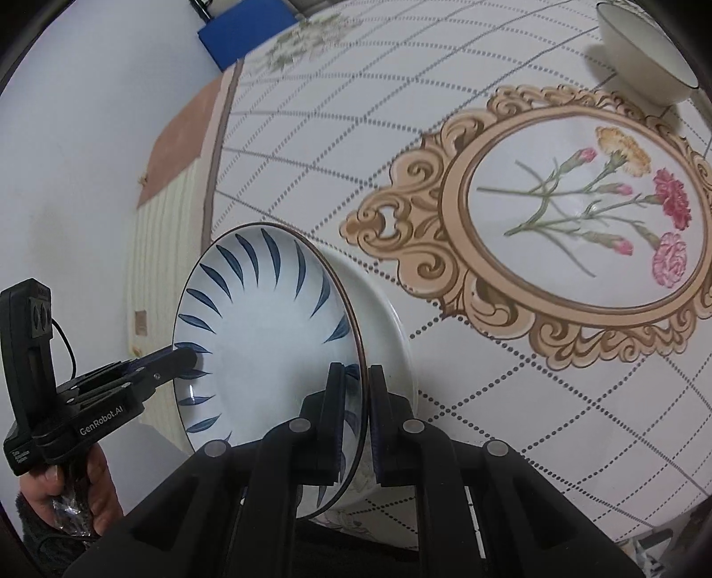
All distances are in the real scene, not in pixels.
As the crow flies, the spot at pixel (463, 428) to the spot at pixel (390, 247) is 0.136 m.
Of the spot at pixel (266, 127) and the spot at pixel (234, 235), the one with the larger depth is the spot at pixel (266, 127).
The distance from the camera to the spot at pixel (463, 428) is 0.161 m.
Between the spot at pixel (534, 406) and the spot at pixel (308, 236), the object deeper in the scene is the spot at pixel (308, 236).
The camera is separated from the spot at pixel (332, 229) by 0.211 m.
